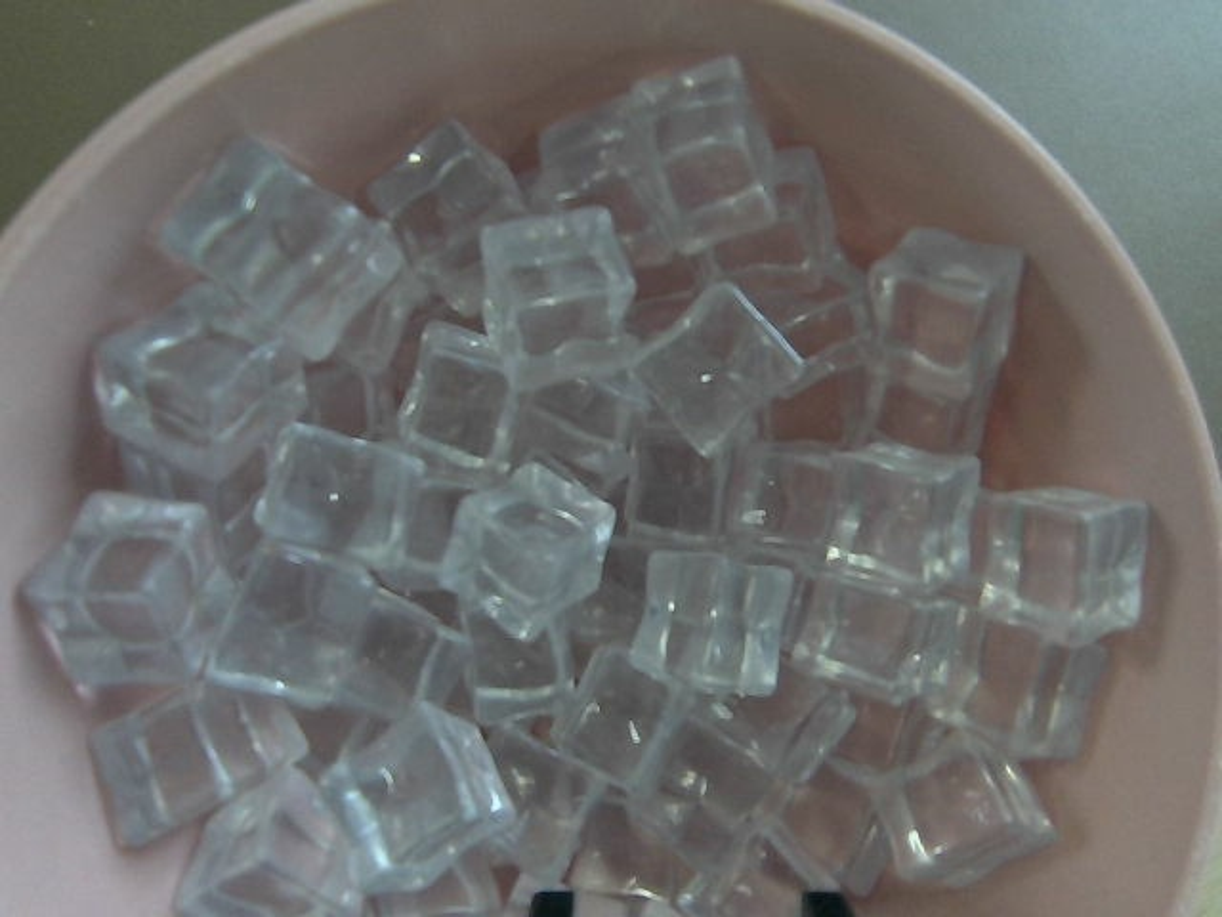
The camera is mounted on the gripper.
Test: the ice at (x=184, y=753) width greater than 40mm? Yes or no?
no
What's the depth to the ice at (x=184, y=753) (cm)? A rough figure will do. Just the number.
15
